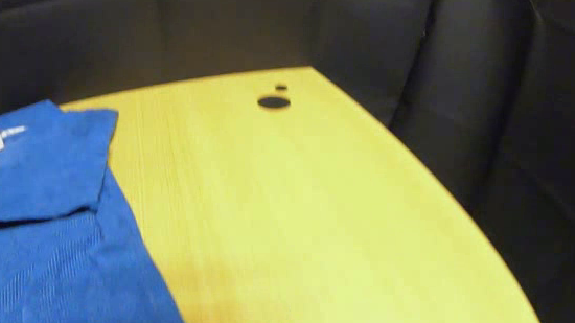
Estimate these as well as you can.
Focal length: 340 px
Tell me the distance from the camera to the surface at (336, 253). No need to be exact. Tell me briefly.

Looks like 302 millimeters.

Tell me the distance from the camera to the surface at (401, 183). No need to be exact. Tell me briefly.

Looks like 400 millimeters.

Tell me the distance from the camera to the surface at (37, 310). No need to be exact. Tell me briefly.

Looks like 192 millimeters.

Tell me the distance from the camera to the surface at (372, 303). No need to be exact. Tell me briefly.

Looks like 258 millimeters.

Tell me the distance from the camera to the surface at (278, 113). No need to be exact. Tell me briefly.

Looks like 522 millimeters.

Tell me the distance from the camera to the surface at (0, 22). No need to be exact. Tell me briefly.

Looks like 360 millimeters.

In this picture, how far from the camera is the surface at (99, 87)? No need to be exact. Tell me briefly.

I'd say 547 millimeters.

